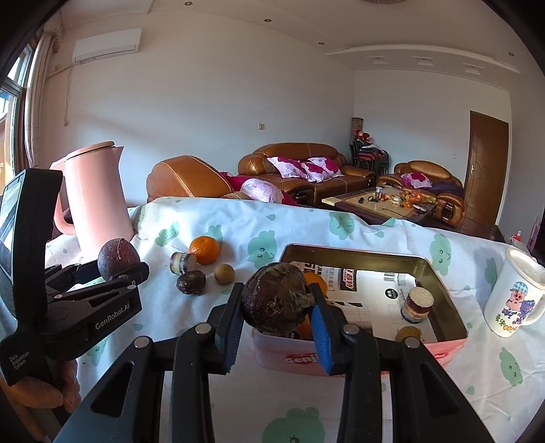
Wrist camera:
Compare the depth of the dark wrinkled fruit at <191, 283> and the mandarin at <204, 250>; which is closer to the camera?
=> The dark wrinkled fruit
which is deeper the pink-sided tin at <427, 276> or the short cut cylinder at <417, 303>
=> The pink-sided tin
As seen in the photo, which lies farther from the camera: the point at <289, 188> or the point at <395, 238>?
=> The point at <289, 188>
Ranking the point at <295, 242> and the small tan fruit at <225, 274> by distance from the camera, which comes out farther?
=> The point at <295, 242>
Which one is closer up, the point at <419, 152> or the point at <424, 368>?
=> The point at <424, 368>
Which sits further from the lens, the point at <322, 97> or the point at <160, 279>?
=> The point at <322, 97>
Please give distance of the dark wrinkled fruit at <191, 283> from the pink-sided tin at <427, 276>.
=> 30.8 cm
